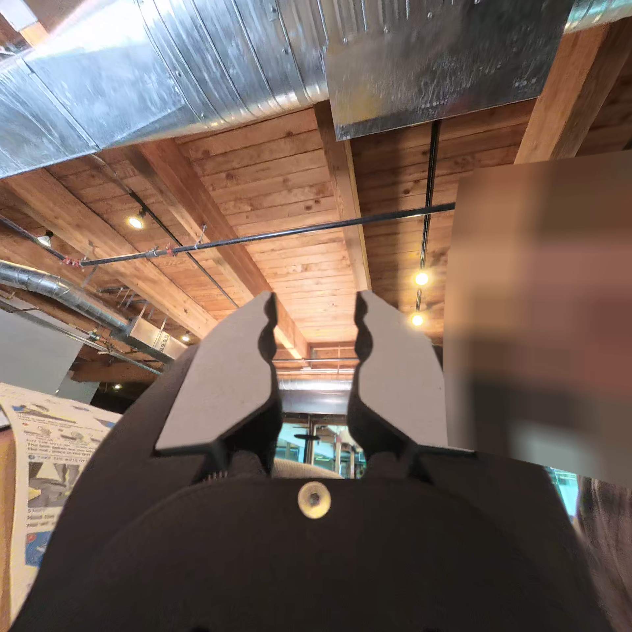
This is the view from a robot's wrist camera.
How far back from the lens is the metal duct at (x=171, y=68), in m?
Depth: 0.914 meters.
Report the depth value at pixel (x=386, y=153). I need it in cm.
About 192.1 centimeters.
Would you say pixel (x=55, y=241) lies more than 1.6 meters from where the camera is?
Yes.
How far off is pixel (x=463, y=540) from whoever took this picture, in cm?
Roughly 4.4 centimeters from the viewpoint.
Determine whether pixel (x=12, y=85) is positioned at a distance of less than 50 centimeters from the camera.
No.
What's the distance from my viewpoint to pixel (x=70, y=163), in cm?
The camera is 217.3 centimeters from pixel (x=70, y=163).
